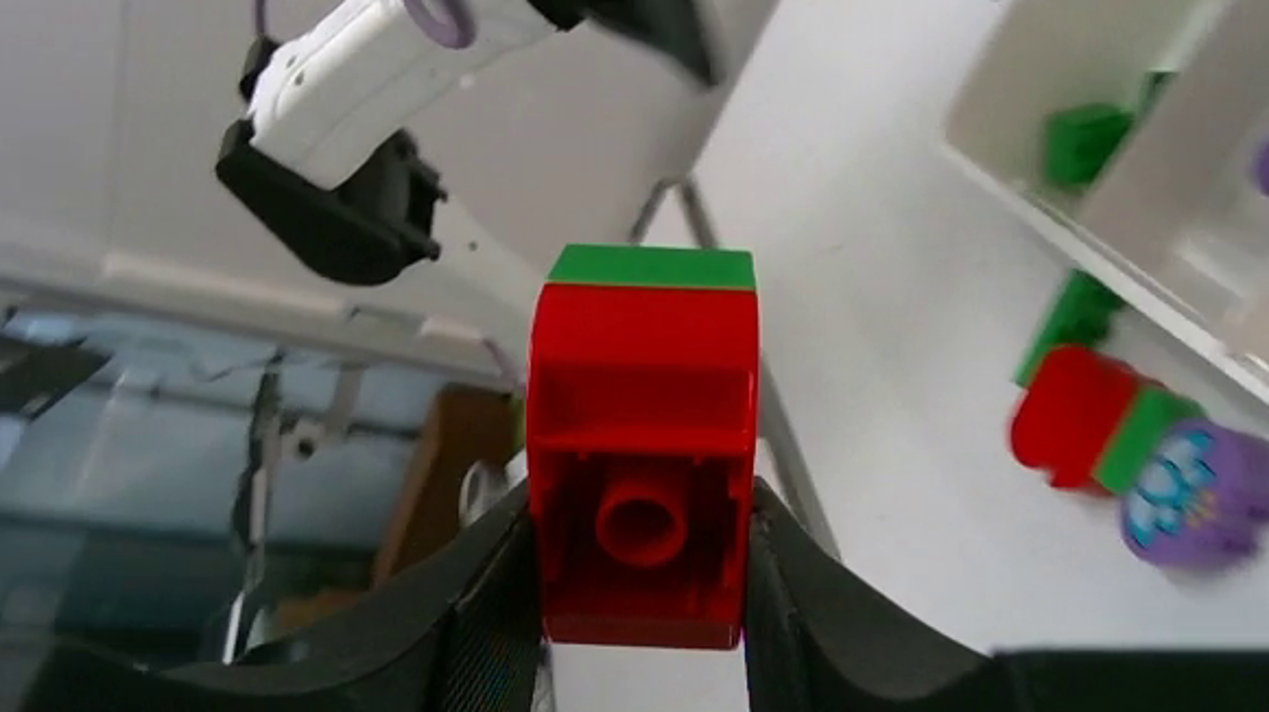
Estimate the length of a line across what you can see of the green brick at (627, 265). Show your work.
Physical size ≈ 3.1 cm
Edge pixels: (558, 263), (752, 270)
Size in the image = sqrt((752 - 558)^2 + (270 - 263)^2) = 194 px
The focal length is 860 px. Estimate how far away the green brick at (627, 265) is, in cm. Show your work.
Depth = focal length * physical size / size in the image = 860 * 3.1 / 194 = 13.7 cm
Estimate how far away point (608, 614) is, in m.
0.13
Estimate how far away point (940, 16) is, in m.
0.60
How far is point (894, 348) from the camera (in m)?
0.57
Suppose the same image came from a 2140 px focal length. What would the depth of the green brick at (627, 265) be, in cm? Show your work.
Depth = focal length * physical size / size in the image = 2140 * 3.1 / 194 = 34.2 cm
